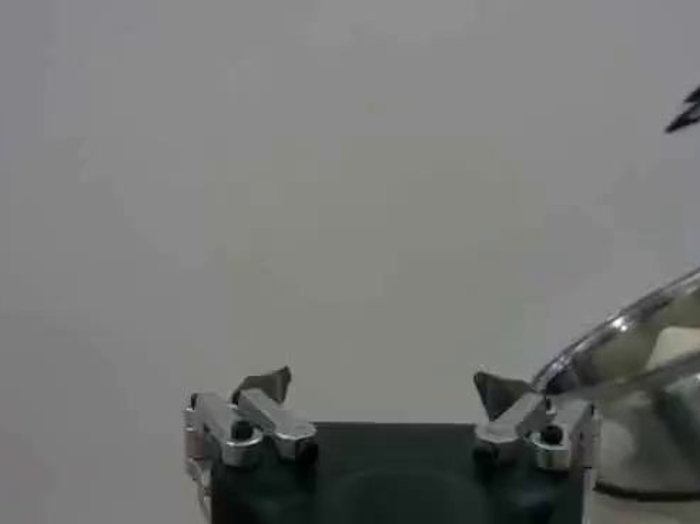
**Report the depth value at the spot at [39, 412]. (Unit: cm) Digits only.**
58.0

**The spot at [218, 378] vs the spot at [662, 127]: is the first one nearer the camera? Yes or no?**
yes

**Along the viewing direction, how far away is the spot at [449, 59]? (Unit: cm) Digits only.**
69.4

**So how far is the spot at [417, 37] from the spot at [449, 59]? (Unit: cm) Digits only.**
5.9

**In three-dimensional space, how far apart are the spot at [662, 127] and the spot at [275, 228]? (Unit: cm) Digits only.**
59.2

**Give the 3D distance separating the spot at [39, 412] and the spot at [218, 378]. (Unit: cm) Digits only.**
22.1

